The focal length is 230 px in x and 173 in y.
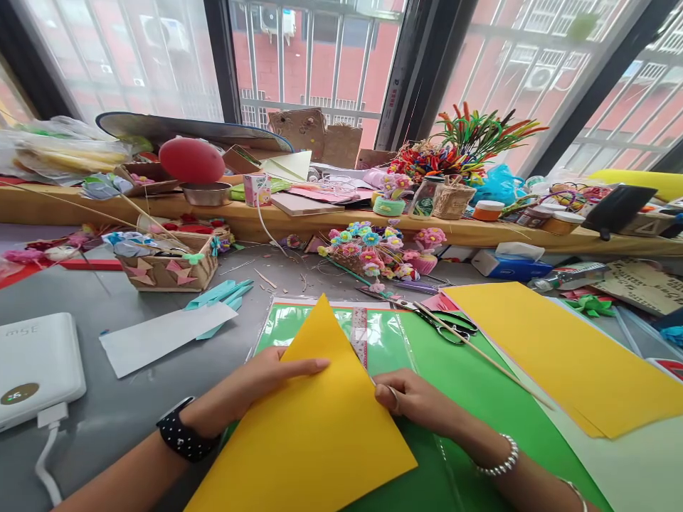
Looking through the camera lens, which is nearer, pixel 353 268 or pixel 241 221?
pixel 353 268

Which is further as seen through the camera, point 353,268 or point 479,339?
point 353,268

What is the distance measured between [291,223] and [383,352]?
1.294 feet

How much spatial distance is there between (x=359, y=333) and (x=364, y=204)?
0.45m

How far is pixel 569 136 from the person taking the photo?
89.8 cm

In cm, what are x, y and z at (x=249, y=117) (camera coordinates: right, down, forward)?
(-38.9, -78.3, 94.1)

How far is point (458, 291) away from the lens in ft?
1.59

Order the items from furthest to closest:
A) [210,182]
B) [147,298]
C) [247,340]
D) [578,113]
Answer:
[578,113] > [210,182] > [147,298] > [247,340]

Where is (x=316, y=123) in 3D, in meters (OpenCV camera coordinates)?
(-0.101, -0.727, 0.913)

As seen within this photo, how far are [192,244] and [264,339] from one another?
0.27 m

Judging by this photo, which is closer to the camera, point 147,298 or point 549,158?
point 147,298

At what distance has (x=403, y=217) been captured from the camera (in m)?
0.54

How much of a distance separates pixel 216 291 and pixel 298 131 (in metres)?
0.93

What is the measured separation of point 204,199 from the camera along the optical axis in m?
0.47

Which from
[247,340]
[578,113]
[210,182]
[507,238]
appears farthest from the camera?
[578,113]

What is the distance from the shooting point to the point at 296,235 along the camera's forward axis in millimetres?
585

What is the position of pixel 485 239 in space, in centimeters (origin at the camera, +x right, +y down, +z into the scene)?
(35.9, -5.5, 56.0)

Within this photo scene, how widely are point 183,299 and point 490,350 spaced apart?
494 millimetres

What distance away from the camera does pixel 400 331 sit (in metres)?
0.36

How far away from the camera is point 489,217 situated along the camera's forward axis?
0.58 m

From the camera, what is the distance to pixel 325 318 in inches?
10.82

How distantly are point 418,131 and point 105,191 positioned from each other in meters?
1.03

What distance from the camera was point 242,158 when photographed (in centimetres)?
60.4
